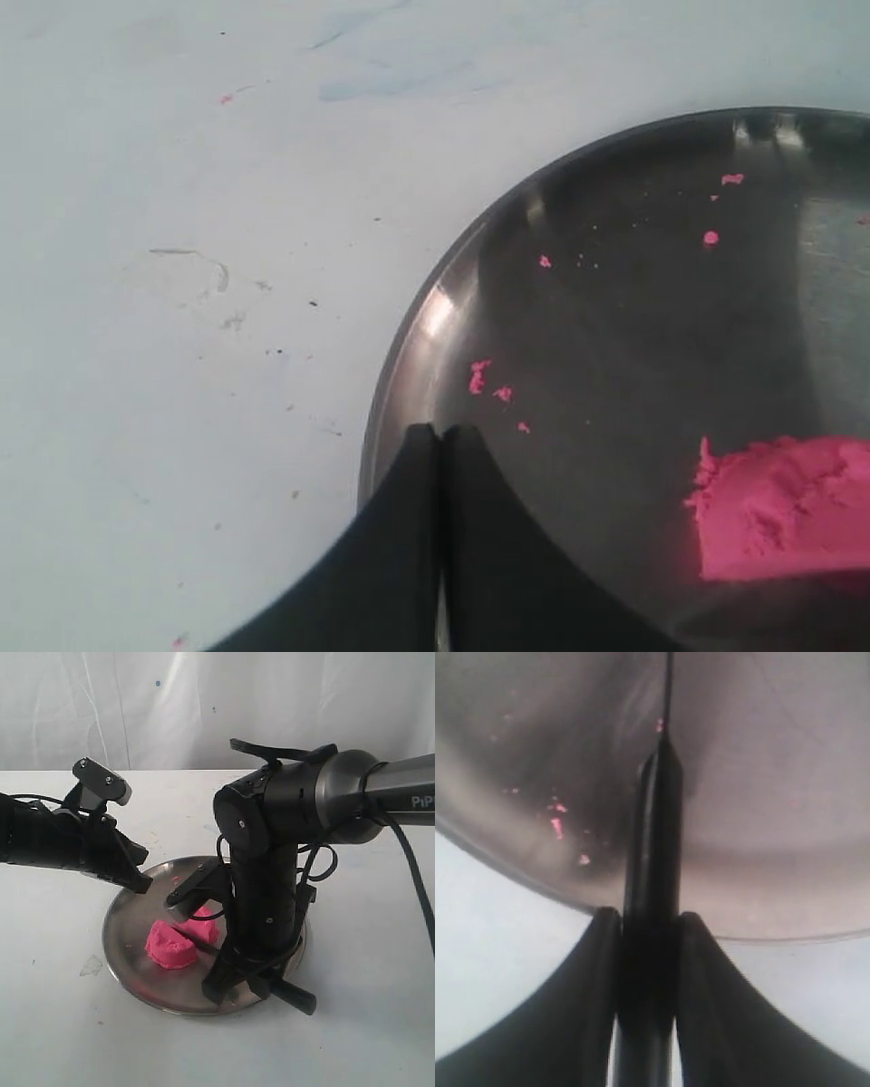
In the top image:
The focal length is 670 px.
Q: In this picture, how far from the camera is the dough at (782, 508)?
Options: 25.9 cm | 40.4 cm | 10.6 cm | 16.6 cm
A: 16.6 cm
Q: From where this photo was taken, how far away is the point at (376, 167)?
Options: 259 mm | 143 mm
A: 259 mm
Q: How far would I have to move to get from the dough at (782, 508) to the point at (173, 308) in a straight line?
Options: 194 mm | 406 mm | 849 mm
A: 194 mm
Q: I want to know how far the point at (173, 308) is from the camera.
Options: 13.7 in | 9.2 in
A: 9.2 in
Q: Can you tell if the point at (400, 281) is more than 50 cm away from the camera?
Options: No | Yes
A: No
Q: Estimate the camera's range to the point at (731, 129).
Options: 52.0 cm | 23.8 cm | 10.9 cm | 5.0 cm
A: 23.8 cm
